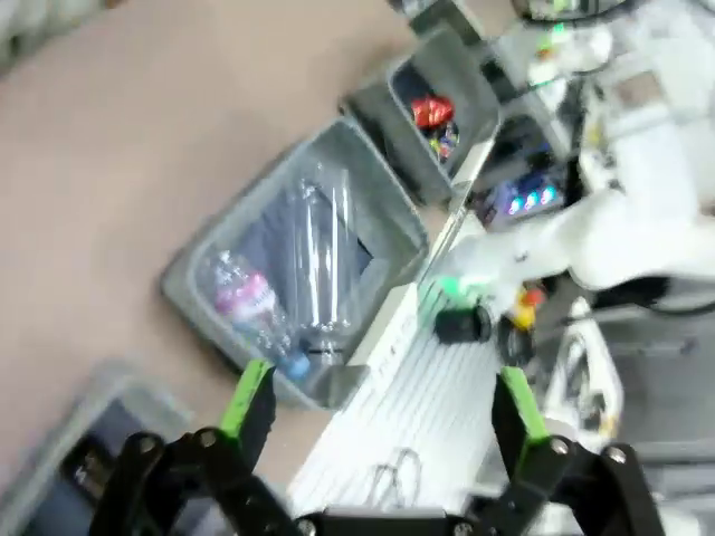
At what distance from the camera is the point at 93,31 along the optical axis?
34.7 cm

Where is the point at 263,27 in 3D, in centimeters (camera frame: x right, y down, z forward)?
(-16.1, -41.1, 52.9)

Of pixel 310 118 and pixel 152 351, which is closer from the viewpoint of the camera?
pixel 152 351

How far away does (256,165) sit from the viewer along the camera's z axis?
0.492 metres

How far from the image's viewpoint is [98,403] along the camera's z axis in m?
0.304

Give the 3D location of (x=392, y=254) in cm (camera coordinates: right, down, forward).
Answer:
(3.9, -5.0, 58.2)

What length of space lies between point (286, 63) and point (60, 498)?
63.9 centimetres

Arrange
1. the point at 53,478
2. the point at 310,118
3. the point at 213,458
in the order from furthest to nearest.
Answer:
the point at 310,118, the point at 53,478, the point at 213,458

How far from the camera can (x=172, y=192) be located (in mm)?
405

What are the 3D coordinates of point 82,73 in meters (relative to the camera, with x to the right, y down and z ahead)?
(-0.328, -0.249, 0.336)

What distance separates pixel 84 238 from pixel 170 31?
12.31 inches

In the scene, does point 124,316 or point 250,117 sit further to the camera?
point 250,117

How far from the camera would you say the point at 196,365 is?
1.280 ft

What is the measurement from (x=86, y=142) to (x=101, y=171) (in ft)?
0.132

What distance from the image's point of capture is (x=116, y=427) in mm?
318

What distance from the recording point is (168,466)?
0.288ft

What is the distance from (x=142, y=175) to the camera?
38.2 centimetres

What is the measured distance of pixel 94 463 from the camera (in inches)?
11.70

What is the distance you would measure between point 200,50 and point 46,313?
0.390 m

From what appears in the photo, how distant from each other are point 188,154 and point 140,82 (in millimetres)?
118

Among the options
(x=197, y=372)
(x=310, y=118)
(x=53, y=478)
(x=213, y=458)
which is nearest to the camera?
(x=213, y=458)

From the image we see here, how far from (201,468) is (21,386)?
12.69 inches
